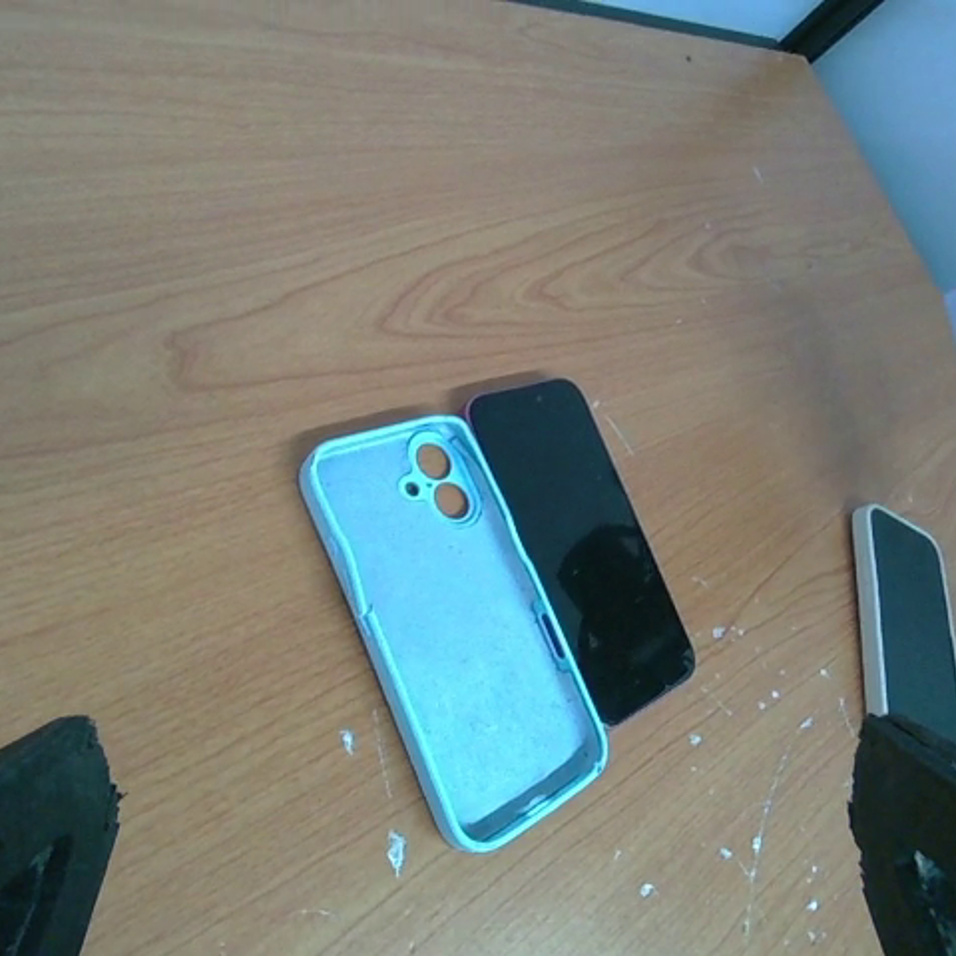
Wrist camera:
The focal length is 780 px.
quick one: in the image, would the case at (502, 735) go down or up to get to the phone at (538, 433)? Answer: up
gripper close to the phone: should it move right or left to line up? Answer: right
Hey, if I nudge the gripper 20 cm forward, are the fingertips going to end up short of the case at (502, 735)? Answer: no
